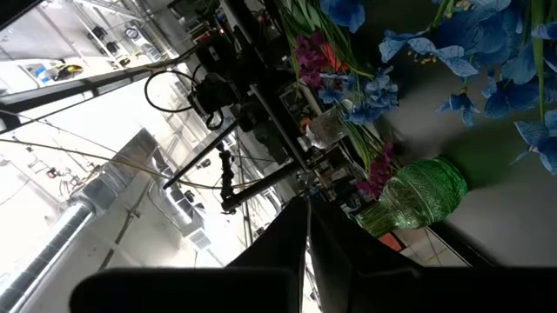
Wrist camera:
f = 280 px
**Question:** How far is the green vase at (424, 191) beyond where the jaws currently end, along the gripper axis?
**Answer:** Roughly 195 millimetres.

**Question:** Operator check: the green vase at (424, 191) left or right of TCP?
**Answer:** Right.

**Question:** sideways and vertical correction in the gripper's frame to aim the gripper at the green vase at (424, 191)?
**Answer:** 154 millimetres to the right and 90 millimetres down.

